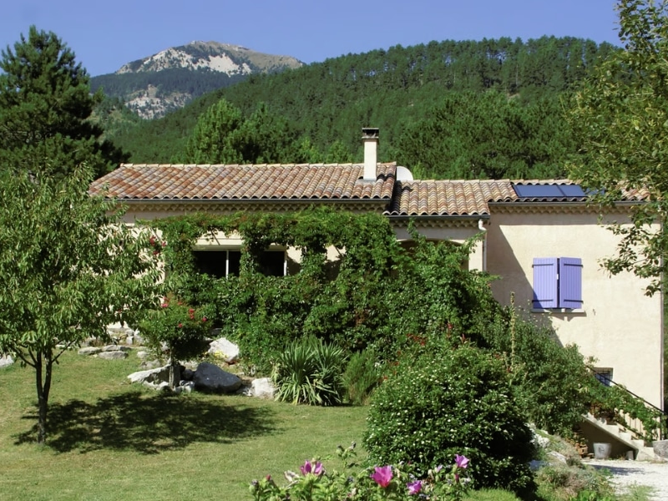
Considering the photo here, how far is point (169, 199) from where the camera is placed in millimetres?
21655

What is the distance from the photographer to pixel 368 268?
780 inches

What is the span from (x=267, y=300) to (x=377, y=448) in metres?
9.74

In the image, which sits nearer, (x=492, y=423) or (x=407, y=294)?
(x=492, y=423)

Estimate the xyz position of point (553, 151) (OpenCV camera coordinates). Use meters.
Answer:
(8.64, -3.91, 35.03)

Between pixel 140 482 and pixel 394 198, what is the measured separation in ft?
43.0

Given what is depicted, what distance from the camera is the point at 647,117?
1262cm

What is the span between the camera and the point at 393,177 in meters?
23.7

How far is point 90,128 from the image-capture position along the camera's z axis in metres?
34.4

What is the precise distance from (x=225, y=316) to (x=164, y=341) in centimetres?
368

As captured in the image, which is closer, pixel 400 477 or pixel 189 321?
pixel 400 477

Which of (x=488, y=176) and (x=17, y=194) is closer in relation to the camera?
(x=17, y=194)

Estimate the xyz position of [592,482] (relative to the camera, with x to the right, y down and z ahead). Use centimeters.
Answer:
(377, 339, 1300)

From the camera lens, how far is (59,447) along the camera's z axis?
527 inches

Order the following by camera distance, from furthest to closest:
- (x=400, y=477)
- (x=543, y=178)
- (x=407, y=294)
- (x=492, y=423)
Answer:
1. (x=543, y=178)
2. (x=407, y=294)
3. (x=492, y=423)
4. (x=400, y=477)

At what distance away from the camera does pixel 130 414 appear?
594 inches

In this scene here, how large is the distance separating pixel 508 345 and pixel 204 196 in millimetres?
8501

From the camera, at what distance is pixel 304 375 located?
1710 cm

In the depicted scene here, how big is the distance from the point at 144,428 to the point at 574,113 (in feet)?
30.7

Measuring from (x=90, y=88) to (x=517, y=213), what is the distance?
1973cm

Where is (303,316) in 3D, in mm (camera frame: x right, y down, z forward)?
(-691, 1496, 19650)

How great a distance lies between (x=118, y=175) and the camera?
24.1m

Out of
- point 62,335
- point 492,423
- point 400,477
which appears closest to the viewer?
point 400,477
